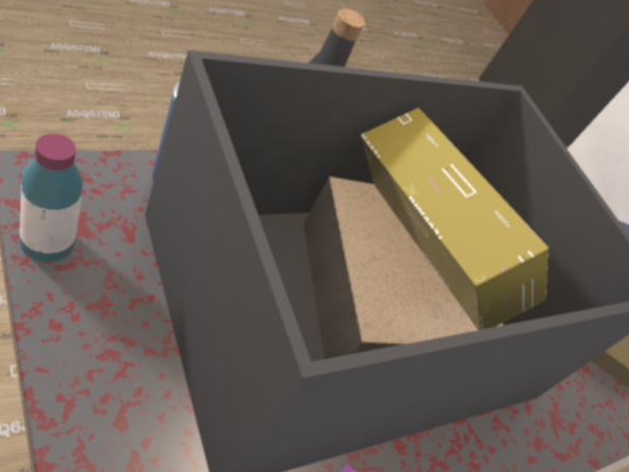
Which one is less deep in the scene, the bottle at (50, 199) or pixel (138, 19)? The bottle at (50, 199)
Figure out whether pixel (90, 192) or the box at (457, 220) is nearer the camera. The box at (457, 220)
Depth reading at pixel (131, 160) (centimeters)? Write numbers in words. Seventy-two centimetres
